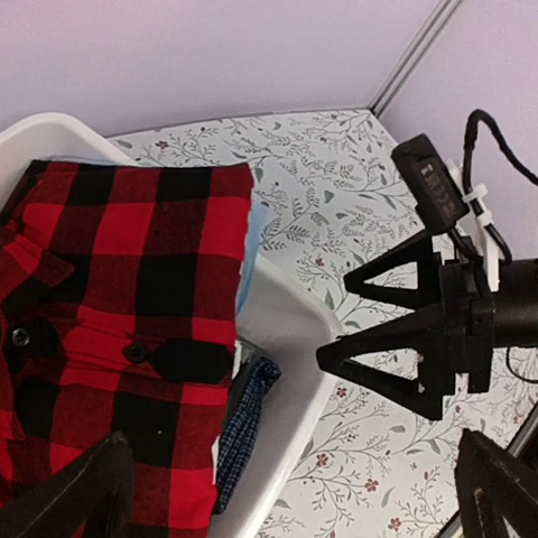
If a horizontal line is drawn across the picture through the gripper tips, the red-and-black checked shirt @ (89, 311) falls above it.
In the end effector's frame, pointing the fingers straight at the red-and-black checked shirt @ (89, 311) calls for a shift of 12.4 centimeters to the left and 2.8 centimeters down.
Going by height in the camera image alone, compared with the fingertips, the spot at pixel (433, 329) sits higher.
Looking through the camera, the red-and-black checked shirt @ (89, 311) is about 20.8 centimeters away.
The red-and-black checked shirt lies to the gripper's left.
